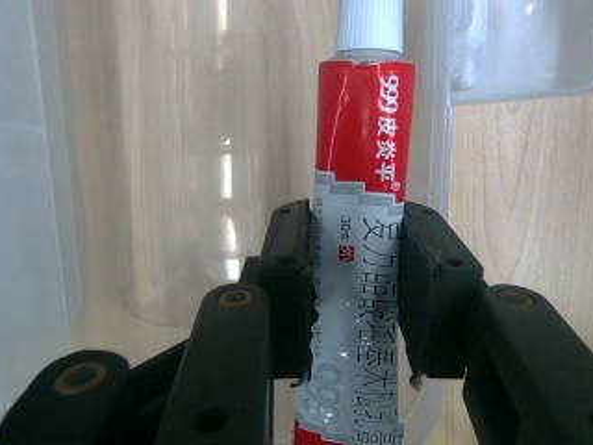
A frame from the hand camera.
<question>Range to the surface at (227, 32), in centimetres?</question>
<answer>Its depth is about 22.3 cm.</answer>
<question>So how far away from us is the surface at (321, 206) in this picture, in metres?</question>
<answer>Around 0.096 m.</answer>
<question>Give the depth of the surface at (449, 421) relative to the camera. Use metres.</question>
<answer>0.233 m.</answer>
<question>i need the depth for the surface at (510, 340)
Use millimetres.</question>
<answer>The camera is 61 mm from the surface at (510, 340).</answer>
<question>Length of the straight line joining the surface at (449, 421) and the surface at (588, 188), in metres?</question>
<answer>0.152 m</answer>
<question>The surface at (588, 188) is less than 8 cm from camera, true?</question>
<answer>no</answer>
